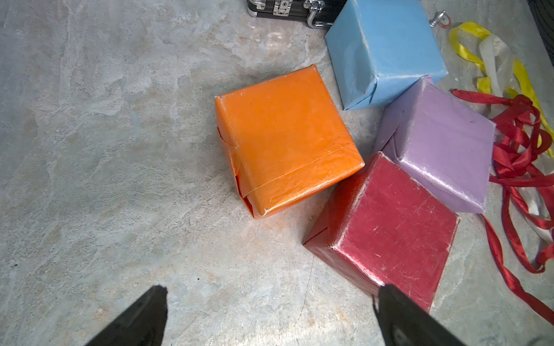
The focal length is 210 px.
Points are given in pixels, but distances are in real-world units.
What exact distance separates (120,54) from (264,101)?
8.97 inches

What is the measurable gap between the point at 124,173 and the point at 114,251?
0.282 ft

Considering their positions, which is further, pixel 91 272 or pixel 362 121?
pixel 362 121

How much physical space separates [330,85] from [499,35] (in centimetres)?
47.6

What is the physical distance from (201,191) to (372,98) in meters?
0.280

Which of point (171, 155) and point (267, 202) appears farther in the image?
point (171, 155)

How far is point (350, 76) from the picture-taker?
33.1cm

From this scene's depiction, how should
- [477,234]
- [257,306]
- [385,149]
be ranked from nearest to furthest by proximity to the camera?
[257,306] → [385,149] → [477,234]

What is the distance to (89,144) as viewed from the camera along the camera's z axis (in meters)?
0.260

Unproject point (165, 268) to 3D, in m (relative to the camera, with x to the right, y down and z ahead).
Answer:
(-0.132, 0.106, 0.250)

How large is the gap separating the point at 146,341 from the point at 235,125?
18.2 cm

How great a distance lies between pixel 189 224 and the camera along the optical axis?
0.267 m

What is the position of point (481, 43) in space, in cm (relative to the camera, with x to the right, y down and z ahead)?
(43.7, -26.0, 46.7)

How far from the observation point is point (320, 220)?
0.286 metres

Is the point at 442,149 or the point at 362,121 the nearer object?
the point at 442,149

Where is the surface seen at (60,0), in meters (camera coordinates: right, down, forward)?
(-0.305, -0.228, 0.291)

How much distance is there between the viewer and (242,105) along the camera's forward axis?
0.761ft

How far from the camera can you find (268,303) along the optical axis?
26.9 centimetres

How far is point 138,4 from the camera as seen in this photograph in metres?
0.317

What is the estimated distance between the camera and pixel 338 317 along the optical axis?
284 millimetres

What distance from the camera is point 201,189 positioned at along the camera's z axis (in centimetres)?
27.9

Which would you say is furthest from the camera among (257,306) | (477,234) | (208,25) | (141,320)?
(477,234)

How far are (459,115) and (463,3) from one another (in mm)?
392
